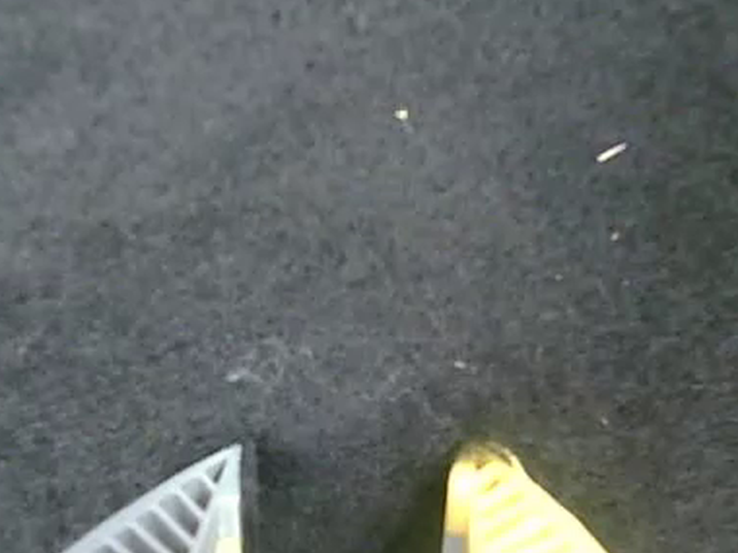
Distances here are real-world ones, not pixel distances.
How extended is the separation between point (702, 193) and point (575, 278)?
1.7cm

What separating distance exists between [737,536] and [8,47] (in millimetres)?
110

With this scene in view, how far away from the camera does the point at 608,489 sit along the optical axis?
0.389ft

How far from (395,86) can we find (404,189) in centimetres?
1.1

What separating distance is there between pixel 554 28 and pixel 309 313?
0.04 metres

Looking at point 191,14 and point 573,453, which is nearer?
point 191,14

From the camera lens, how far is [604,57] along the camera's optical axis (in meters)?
0.10

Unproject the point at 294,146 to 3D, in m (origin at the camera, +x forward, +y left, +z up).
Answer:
(0.100, 0.008, 0.014)

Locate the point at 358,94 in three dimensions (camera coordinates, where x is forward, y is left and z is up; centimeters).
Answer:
(9.8, 0.1, 2.0)

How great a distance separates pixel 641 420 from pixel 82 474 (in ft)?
0.24

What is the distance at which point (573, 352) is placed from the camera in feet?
0.36

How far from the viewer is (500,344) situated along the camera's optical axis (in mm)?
110

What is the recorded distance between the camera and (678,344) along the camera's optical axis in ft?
0.37

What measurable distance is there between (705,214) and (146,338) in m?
0.07

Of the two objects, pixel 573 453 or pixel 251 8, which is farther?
pixel 573 453

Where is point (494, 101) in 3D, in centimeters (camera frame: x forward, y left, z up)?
(10.0, -1.4, 1.9)

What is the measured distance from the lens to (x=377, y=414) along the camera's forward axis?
112 mm

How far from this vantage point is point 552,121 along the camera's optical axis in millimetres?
101

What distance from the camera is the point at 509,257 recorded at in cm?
10.6

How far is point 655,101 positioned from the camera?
10.1 cm
